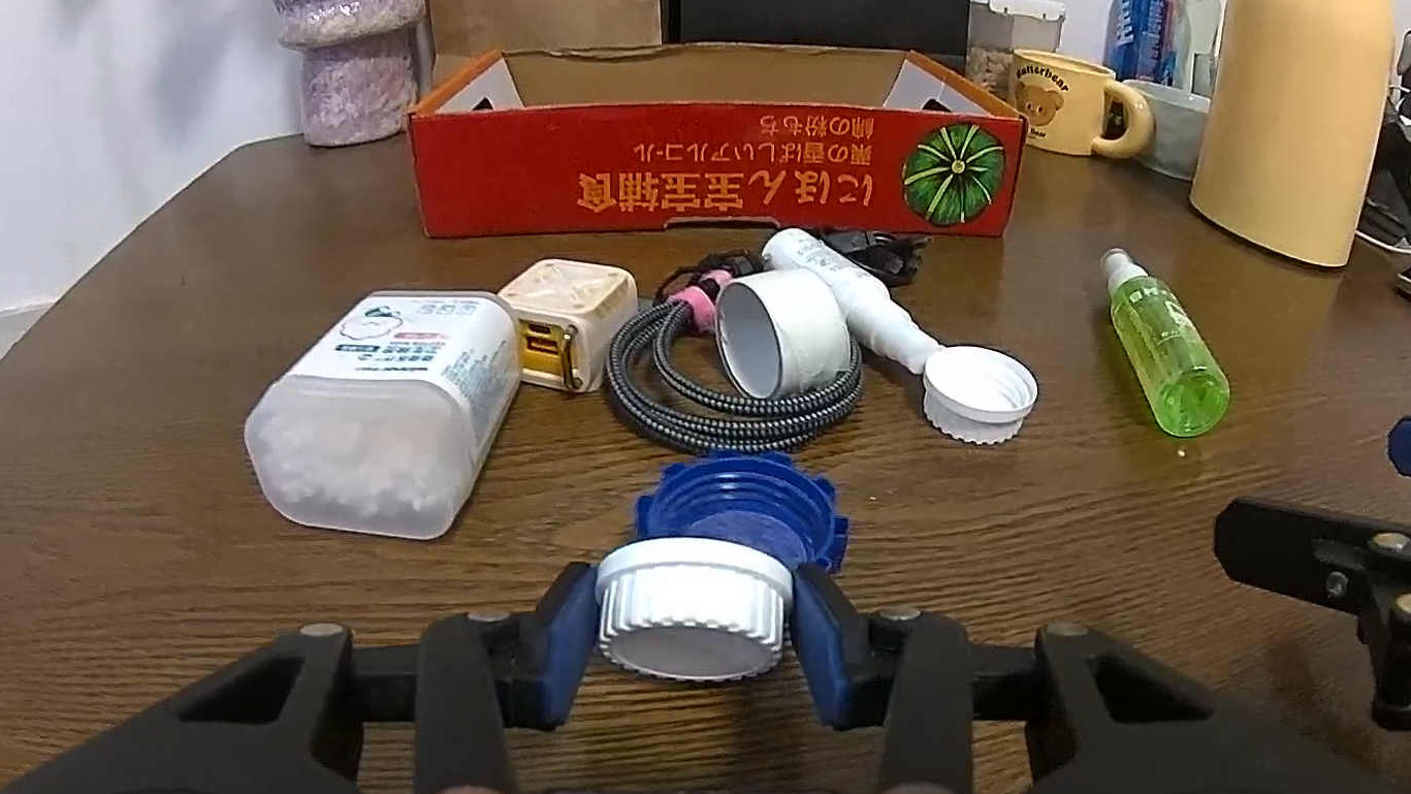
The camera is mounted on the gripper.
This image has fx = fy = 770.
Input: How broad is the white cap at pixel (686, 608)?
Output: 35 mm
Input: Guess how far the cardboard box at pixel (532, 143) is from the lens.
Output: 372 mm
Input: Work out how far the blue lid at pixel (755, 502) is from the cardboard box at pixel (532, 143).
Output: 255 mm
